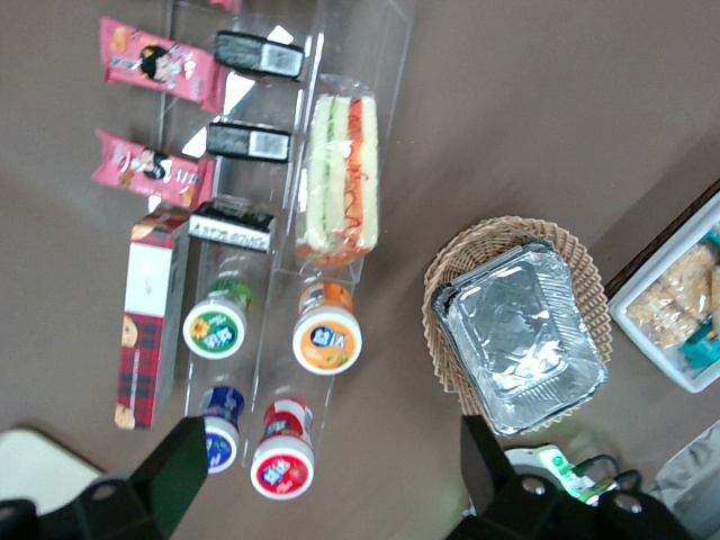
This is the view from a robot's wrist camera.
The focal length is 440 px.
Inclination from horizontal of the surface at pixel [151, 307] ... 1°
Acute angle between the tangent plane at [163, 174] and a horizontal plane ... 2°
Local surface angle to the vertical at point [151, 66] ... 89°
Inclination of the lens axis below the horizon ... 72°
